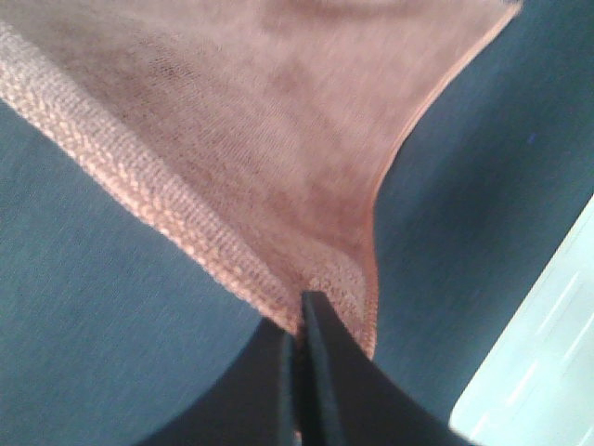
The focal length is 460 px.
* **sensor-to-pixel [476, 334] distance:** 262 mm
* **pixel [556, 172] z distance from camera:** 252 mm
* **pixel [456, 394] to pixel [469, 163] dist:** 130 mm
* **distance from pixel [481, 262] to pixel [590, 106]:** 99 mm
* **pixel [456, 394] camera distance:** 266 mm
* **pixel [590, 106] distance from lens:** 247 mm
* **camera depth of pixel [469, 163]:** 253 mm
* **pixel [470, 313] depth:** 261 mm
